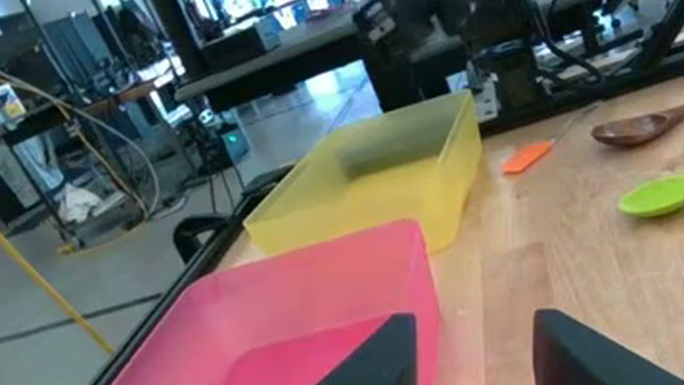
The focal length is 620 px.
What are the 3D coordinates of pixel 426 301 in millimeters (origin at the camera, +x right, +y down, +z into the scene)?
(57, 73, 411)

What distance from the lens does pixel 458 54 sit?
41.28 inches

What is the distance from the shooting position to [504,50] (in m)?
0.704

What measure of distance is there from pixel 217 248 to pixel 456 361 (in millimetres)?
404

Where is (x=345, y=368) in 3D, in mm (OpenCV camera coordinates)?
(1, 23, 82)

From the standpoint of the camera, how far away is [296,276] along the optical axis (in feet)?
1.520

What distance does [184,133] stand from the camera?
5020 millimetres

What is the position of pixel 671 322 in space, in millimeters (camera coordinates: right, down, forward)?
(182, 72, 321)

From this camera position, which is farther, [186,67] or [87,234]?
[87,234]

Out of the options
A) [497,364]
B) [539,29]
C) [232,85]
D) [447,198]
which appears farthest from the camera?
[232,85]

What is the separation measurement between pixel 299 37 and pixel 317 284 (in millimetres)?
780

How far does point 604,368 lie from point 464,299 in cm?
36.6

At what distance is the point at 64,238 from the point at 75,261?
53.4 centimetres

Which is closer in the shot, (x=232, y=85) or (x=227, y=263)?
(x=227, y=263)

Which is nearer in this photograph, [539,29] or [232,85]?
[539,29]

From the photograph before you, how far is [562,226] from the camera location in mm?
468

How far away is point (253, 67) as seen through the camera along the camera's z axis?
1148mm

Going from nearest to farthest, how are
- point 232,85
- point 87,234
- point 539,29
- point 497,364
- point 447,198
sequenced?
1. point 497,364
2. point 447,198
3. point 539,29
4. point 232,85
5. point 87,234

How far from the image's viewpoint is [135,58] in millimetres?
5171

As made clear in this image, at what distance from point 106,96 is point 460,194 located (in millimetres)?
4839

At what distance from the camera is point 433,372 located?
372mm

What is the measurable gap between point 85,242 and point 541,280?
15.880 ft

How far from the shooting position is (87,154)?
511.5 centimetres
